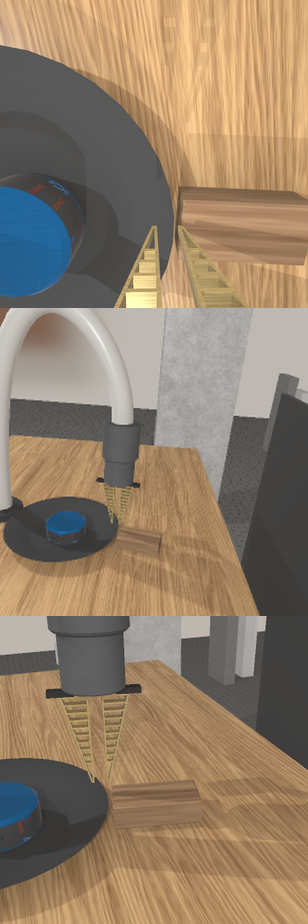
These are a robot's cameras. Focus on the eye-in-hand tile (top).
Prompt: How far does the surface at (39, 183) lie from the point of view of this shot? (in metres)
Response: I'd say 0.133 m.

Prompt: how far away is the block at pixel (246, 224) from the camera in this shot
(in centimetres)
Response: 13.2 cm, roughly.

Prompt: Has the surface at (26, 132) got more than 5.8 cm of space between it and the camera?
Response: Yes

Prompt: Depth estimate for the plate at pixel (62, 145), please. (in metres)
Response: The depth is 0.143 m.

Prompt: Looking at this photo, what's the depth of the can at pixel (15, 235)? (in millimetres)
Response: Estimated at 120 mm.

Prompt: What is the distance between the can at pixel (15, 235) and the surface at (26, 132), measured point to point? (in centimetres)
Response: Around 7.2 cm, point to point.

